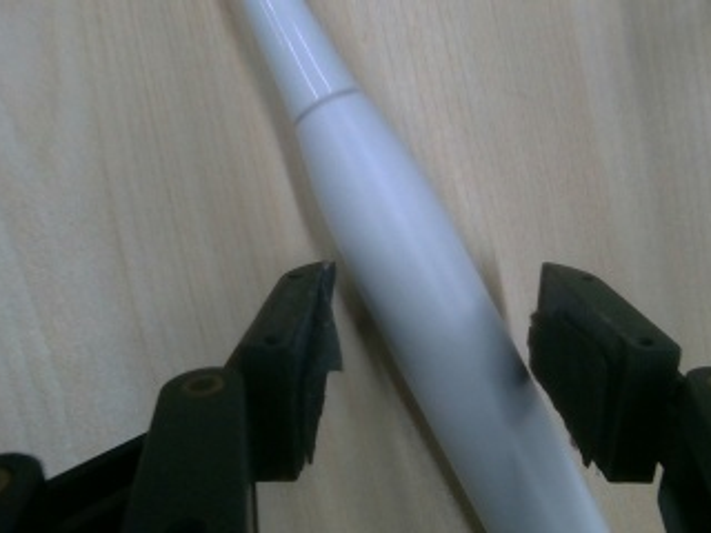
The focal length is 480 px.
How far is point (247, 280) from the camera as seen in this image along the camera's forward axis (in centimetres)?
11.6

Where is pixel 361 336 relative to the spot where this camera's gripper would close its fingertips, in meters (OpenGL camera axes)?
(-0.015, -0.009, -0.007)

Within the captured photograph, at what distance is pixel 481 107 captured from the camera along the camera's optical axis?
11.8cm

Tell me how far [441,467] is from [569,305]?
6.2 cm

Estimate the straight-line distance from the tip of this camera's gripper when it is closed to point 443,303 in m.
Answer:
0.023

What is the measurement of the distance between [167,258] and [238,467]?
0.241 feet

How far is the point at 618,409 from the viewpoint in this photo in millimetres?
67

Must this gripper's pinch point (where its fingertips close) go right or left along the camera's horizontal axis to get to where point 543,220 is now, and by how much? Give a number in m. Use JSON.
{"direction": "right", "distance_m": 0.031}

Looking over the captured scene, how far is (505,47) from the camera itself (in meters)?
0.117

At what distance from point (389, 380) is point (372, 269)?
4.0 centimetres

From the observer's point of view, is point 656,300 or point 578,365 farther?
point 656,300

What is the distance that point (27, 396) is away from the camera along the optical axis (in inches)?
4.50

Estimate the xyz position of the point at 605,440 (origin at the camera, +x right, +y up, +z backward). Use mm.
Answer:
(38, -27, -71)

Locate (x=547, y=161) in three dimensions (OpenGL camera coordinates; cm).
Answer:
(4.9, 2.7, -12.0)

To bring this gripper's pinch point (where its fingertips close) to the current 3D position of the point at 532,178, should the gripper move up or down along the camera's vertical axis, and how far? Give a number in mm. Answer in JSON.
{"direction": "up", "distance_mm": 31}

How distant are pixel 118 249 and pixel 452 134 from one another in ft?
0.273

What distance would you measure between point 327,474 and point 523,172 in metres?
0.090

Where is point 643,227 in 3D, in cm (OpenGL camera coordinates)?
(7.6, 1.0, -12.2)

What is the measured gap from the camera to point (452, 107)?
0.384 ft

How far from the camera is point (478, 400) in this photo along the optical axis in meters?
0.089

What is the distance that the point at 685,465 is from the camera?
0.061 m

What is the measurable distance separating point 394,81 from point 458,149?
0.075 feet

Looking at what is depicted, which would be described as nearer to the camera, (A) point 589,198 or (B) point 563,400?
(B) point 563,400

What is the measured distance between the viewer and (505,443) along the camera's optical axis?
89 mm

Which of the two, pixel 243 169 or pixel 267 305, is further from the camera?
pixel 243 169
